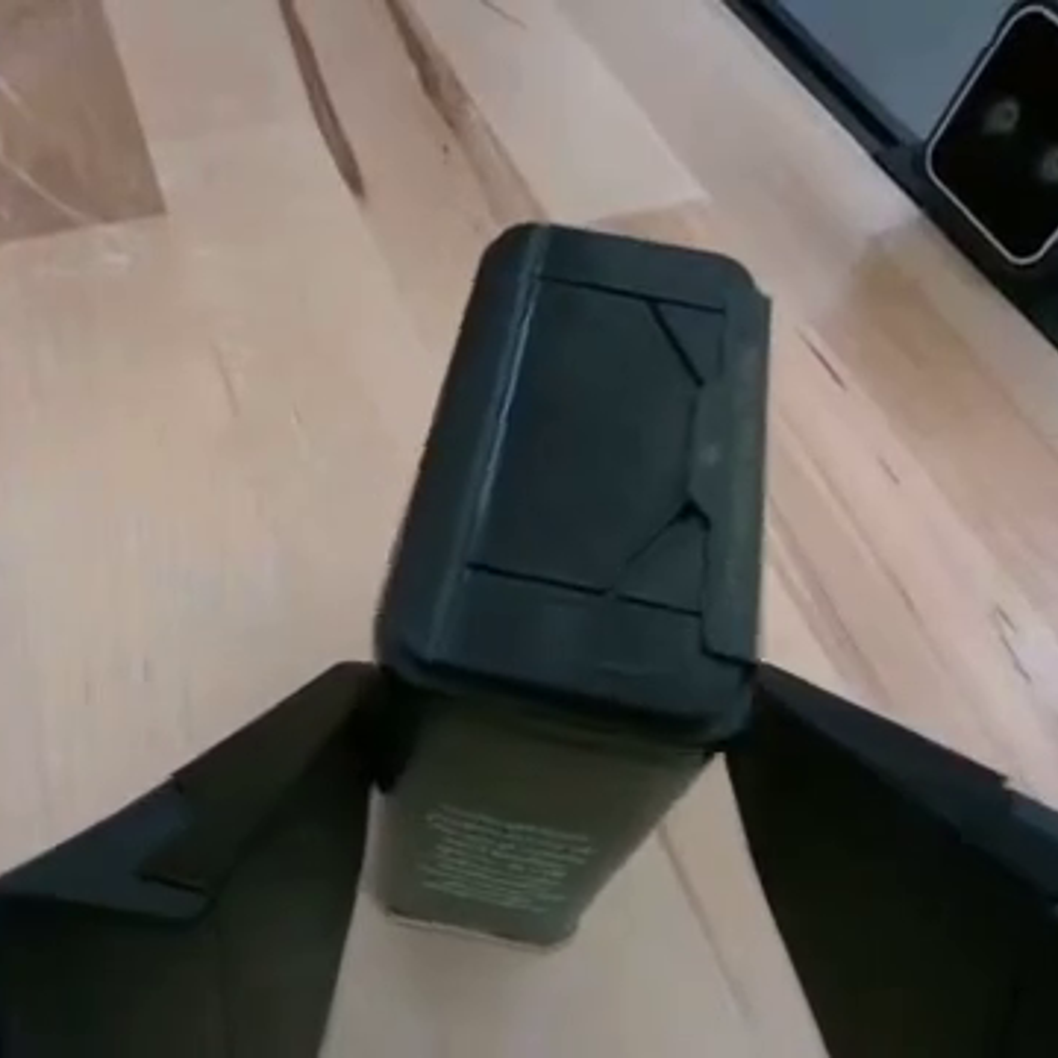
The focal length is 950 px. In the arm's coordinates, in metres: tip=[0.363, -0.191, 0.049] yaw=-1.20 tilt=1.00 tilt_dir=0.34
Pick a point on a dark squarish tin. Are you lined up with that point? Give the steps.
Dark squarish tin: at (586, 483)
Spot straight below the gripper: (527, 706)
Offset right in the picture ~ 0.001 m
Offset up in the picture ~ 0.003 m
Picture right, in the arm's axes = (cos(yaw), sin(yaw)) = (cos(-1.20), sin(-1.20)) = (0.362, -0.932)
Picture up, in the arm's axes = (-sin(yaw), cos(yaw)) = (0.932, 0.362)
Move = offset right * picture right + offset up * picture up = 0.001 * (0.362, -0.932) + 0.003 * (0.932, 0.362) = (0.003, 0.000) m
Target = tip + move = (0.363, -0.191) + (0.003, 0.000) = (0.366, -0.191) m
Length of the move = sqrt(0.003**2 + 0.000**2) = 0.003 m
Lined up (within 0.02 m)? 0.003 < 0.02, so yes
